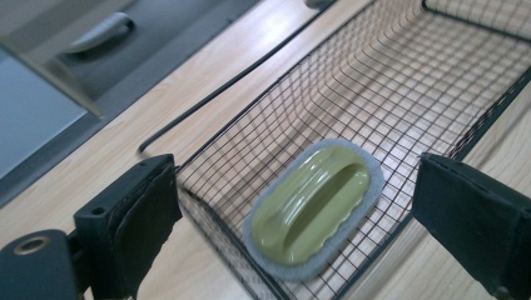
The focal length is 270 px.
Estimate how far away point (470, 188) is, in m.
0.070
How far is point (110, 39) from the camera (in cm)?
160.1
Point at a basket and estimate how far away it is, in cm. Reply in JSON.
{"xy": [405, 85], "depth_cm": 29.4}
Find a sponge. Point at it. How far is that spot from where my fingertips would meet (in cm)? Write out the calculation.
Where the fingertips would meet: at (288, 168), depth ≈ 11.4 cm
Sponge: at (312, 208), depth ≈ 21.1 cm
Ahead = object depth - fingertip depth = 21.1 - 11.4 = 9.7 cm
Right of the fingertips ≈ 2.7 cm
Down from the fingertips ≈ 3.7 cm
Total distance = √(ahead² + right² + down²) = √(9.7² + 2.7² + 3.7²) = 10.7 cm
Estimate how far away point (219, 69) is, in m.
0.378
